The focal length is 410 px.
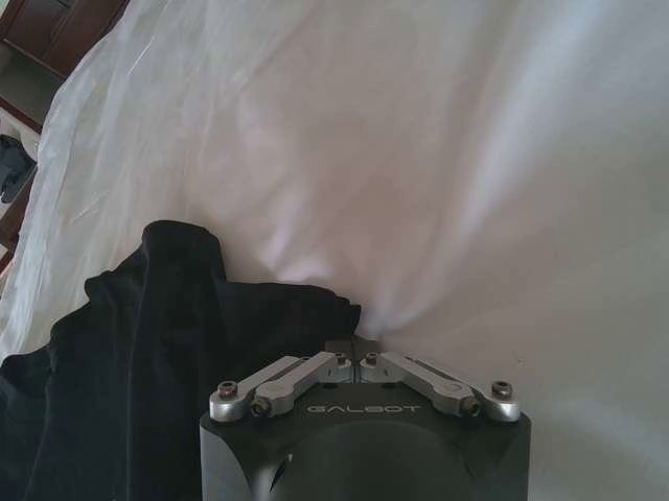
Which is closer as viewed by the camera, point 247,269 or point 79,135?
point 247,269

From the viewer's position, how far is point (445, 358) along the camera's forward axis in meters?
0.170

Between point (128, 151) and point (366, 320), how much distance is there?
0.475 metres

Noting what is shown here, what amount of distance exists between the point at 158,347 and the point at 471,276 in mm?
216

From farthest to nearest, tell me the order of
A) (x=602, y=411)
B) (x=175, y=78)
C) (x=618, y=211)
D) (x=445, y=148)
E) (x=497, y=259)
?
(x=175, y=78)
(x=445, y=148)
(x=497, y=259)
(x=618, y=211)
(x=602, y=411)

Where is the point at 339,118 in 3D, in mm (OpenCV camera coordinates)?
(7, -91, 275)

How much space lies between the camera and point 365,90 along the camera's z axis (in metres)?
0.269

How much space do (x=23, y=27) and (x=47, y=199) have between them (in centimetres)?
220.8

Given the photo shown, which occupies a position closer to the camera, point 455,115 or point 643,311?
point 643,311

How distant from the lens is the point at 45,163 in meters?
0.983

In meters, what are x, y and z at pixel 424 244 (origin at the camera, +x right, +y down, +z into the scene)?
(0.046, -0.004, 0.199)

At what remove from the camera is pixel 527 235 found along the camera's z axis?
167 millimetres

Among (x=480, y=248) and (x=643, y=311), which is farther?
(x=480, y=248)

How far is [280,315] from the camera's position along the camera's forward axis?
9.34 inches

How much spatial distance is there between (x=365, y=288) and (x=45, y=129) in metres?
1.270

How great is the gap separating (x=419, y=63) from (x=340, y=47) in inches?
3.27

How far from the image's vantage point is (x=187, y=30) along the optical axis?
56.6 cm

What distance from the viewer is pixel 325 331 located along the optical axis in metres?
0.212

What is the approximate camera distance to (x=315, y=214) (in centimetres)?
25.8

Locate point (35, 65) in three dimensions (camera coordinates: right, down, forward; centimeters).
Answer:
(-185.6, -118.9, 255.9)

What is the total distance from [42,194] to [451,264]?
91.8 cm

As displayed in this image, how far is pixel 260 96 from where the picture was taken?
0.351m

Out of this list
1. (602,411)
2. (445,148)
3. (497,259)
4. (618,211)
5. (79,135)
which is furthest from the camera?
(79,135)
